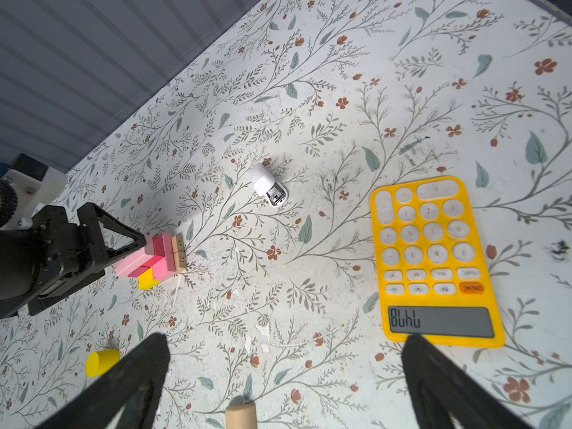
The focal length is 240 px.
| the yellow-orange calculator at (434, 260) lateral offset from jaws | 135 mm right |
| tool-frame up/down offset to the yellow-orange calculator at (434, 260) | 47 mm down |
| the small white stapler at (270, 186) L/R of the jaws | left |
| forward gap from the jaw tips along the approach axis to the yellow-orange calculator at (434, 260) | 110 mm |
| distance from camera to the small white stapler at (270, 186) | 288 mm |
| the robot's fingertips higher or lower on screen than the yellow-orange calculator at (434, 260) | lower |
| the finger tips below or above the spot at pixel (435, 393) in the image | above |
